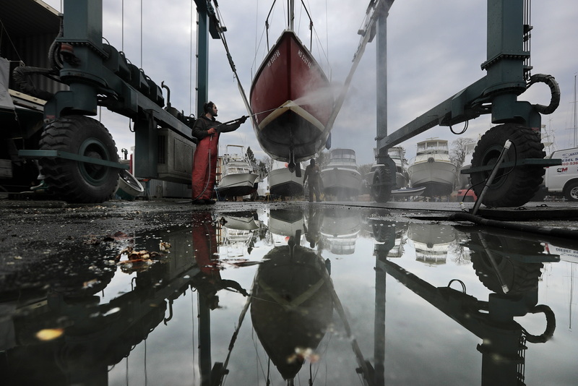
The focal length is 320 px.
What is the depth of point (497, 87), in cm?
382.6
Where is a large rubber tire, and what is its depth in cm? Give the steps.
Pixel: (76, 171)
Edges: (65, 116), (94, 202)
Apparent size = sqrt((94 - 65)^2 + (202 - 116)^2) = 91 px
Actual size ≈ 121.2 cm
Depth = focal length * actual size / apparent size = 320 * 121.2 / 91 = 426.2 cm
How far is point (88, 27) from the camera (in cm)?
433.9
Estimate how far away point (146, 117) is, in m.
6.116
